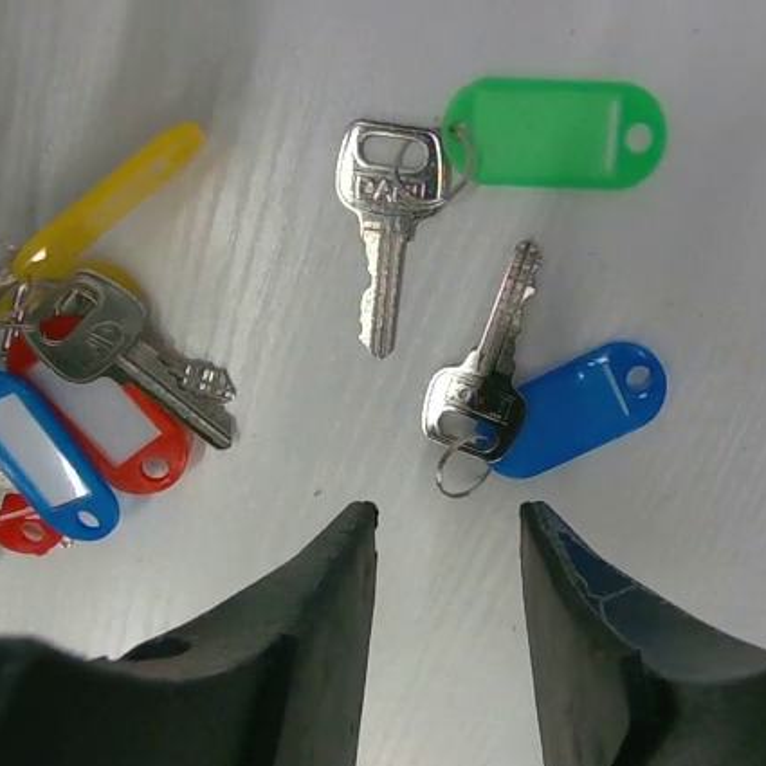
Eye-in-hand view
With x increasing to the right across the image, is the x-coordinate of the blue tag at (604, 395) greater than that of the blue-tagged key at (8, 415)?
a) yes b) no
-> a)
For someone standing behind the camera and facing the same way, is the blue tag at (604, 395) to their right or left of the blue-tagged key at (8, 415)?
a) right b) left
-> a)
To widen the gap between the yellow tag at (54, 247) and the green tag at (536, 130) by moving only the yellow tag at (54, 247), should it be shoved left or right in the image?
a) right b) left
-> b)
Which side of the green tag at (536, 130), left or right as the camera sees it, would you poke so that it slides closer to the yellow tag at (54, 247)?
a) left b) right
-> b)
